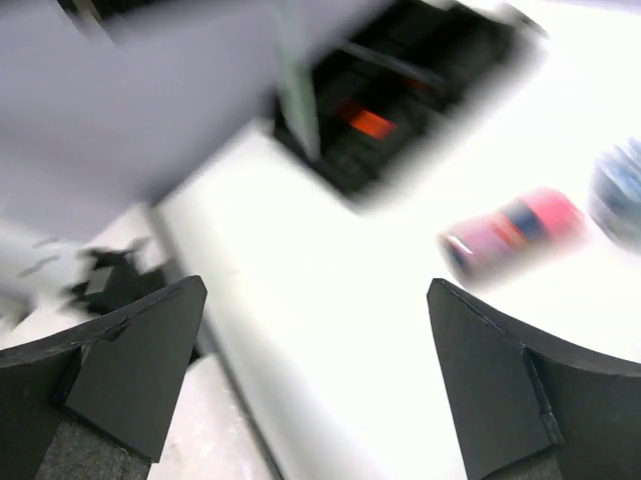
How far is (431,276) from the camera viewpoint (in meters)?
0.439

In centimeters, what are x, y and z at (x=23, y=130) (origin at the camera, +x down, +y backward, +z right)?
(-16.2, -59.1, -46.5)

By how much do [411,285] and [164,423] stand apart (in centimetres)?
35.6

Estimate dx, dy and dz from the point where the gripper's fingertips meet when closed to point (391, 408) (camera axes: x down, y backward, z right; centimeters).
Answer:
(14.8, -23.3, 6.6)

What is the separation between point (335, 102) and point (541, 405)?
20.95 inches

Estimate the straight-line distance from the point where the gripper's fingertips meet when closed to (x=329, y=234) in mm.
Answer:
384

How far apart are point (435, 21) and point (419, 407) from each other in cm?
51.6

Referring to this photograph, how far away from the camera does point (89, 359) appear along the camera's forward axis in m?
0.081

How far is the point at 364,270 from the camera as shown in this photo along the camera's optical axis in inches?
18.87

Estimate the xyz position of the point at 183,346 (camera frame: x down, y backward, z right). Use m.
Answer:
(0.037, -0.132, -0.049)

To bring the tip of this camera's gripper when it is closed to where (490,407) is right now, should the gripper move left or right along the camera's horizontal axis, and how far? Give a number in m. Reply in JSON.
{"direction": "right", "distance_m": 0.044}

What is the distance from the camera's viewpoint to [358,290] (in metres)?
0.468

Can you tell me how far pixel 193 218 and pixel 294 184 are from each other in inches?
7.67

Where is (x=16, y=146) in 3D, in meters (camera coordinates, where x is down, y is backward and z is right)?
(-0.139, -0.596, -0.480)

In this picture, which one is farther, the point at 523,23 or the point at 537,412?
the point at 523,23

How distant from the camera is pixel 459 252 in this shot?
393 mm

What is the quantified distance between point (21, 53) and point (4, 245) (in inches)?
12.45

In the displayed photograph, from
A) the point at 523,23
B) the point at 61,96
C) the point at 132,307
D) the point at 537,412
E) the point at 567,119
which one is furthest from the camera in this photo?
the point at 61,96

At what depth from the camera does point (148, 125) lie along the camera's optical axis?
0.685 m

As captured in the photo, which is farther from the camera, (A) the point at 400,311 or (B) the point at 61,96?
(B) the point at 61,96

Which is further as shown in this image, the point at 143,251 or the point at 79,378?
the point at 143,251

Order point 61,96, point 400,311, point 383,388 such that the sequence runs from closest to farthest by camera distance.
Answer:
point 383,388 < point 400,311 < point 61,96

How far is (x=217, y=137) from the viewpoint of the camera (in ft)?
2.509

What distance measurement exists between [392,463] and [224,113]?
2.109 feet

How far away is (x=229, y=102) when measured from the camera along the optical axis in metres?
0.741

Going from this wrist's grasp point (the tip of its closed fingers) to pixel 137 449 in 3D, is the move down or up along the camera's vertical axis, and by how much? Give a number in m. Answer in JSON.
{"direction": "down", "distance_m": 0.036}

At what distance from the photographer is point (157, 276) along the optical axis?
1.998 ft
